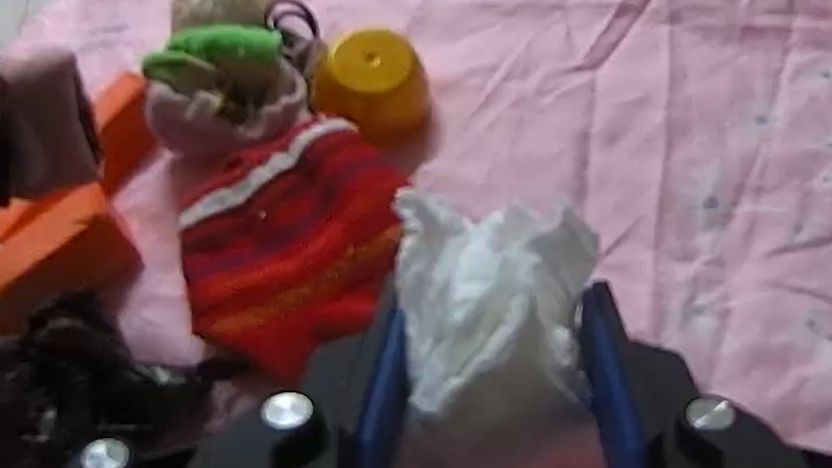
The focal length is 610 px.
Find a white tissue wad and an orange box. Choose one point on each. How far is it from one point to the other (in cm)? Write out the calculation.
White tissue wad: pixel (487, 292), depth: about 9.7 cm
Orange box: pixel (74, 247), depth: about 16.2 cm
Gap across the image: about 13.5 cm
Depth gap = 16.2 - 9.7 = 6.5 cm
Straight-line distance = sqrt(gap across the image^2 + depth gap^2) = sqrt(13.5^2 + 6.5^2) = 15.0 cm
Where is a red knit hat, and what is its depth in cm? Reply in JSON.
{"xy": [289, 230], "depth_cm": 16.2}
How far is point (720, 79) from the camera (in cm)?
20.4
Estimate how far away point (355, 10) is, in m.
0.27
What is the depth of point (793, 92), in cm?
19.6
